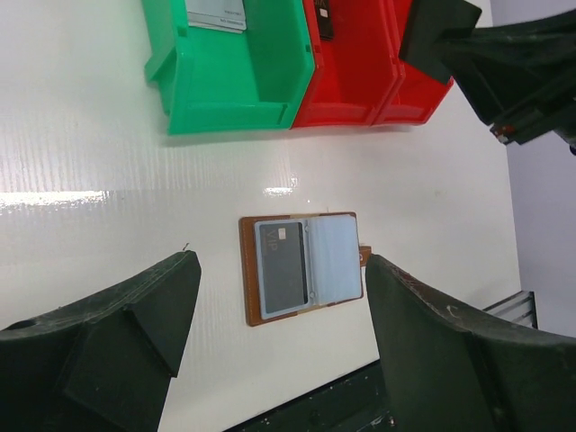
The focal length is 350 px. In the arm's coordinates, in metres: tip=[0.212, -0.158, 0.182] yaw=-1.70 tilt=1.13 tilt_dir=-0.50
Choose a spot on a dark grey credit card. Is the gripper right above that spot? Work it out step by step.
Dark grey credit card: pixel (283, 261)
Spot straight below the gripper: (158, 257)
Offset right in the image ≈ 0.119 m
Offset up in the image ≈ -0.003 m
Image right, in the arm's axes = (cos(yaw), sin(yaw)) = (cos(-1.70), sin(-1.70)) = (-0.129, -0.992)
Image up, in the arm's axes = (-sin(yaw), cos(yaw)) = (0.992, -0.129)
Move = offset right × image right + offset up × image up = 0.119 × (-0.129, -0.992) + (-0.003) × (0.992, -0.129) = (-0.018, -0.118) m
Target = tip + move = (0.212, -0.158) + (-0.018, -0.118) = (0.194, -0.276) m
Distance to move = √((-0.018)² + (-0.118)²) = 0.119 m
Lined up (within 0.02 m)? 0.119 ≥ 0.02, so no
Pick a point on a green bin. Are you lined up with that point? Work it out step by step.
Green bin: pixel (222, 81)
Spot straight below the gripper: (158, 257)
Offset right in the image ≈ 0.049 m
Offset up in the image ≈ 0.166 m
Image right, in the arm's axes = (cos(yaw), sin(yaw)) = (cos(-1.70), sin(-1.70)) = (-0.129, -0.992)
Image up, in the arm's axes = (-sin(yaw), cos(yaw)) = (0.992, -0.129)
Move = offset right × image right + offset up × image up = 0.049 × (-0.129, -0.992) + 0.166 × (0.992, -0.129) = (0.158, -0.070) m
Target = tip + move = (0.212, -0.158) + (0.158, -0.070) = (0.370, -0.228) m
Distance to move = √(0.158² + (-0.070)²) = 0.173 m
Lined up (within 0.02 m)? 0.173 ≥ 0.02, so no
